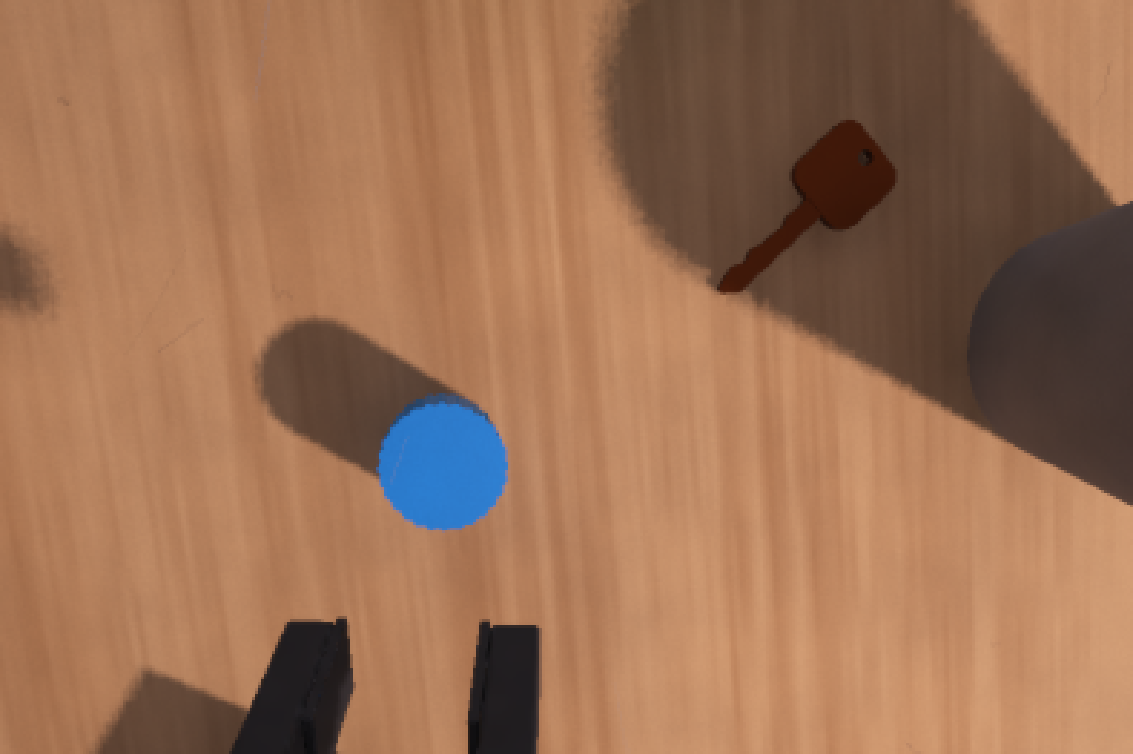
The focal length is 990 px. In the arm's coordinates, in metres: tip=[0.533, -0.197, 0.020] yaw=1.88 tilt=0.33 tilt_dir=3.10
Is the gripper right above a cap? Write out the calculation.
Cap: at (443, 463)
Going straight down, the gripper lands at: (425, 523)
Gap right in the picture ≈ 0.004 m
Gap up in the picture ≈ 0.020 m
Picture right, in the arm's axes = (cos(yaw), sin(yaw)) = (cos(1.88), sin(1.88)) = (-0.304, 0.953)
Picture up, in the arm's axes = (-sin(yaw), cos(yaw)) = (-0.953, -0.304)
Move = gap right * picture right + gap up * picture up = 0.004 * (-0.304, 0.953) + 0.020 * (-0.953, -0.304) = (-0.020, -0.002) m
Goal = tip + move = (0.533, -0.197) + (-0.020, -0.002) = (0.513, -0.199) m
Distance to move = sqrt((-0.020)^2 + (-0.002)^2) = 0.02010 m
Lined up (within 0.02 m)? 0.02010 >= 0.02, so no
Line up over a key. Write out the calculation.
Key: at (824, 196)
Going straight down, the gripper lands at: (425, 523)
Gap right in the picture ≈ 0.099 m
Gap up in the picture ≈ 0.082 m
Picture right, in the arm's axes = (cos(yaw), sin(yaw)) = (cos(1.88), sin(1.88)) = (-0.304, 0.953)
Picture up, in the arm's axes = (-sin(yaw), cos(yaw)) = (-0.953, -0.304)
Move = gap right * picture right + gap up * picture up = 0.099 * (-0.304, 0.953) + 0.082 * (-0.953, -0.304) = (-0.108, 0.069) m
Goal = tip + move = (0.533, -0.197) + (-0.108, 0.069) = (0.425, -0.128) m
Distance to move = sqrt((-0.108)^2 + 0.069^2) = 0.128 m
Lined up before moving (within 0.02 m)? 0.128 >= 0.02, so no
